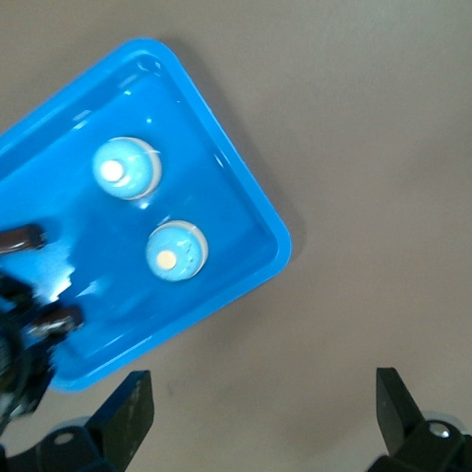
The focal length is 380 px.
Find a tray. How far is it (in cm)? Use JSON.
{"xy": [238, 210], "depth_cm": 41.7}
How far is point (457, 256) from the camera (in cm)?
42.5
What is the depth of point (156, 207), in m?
0.419
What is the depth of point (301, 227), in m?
0.422
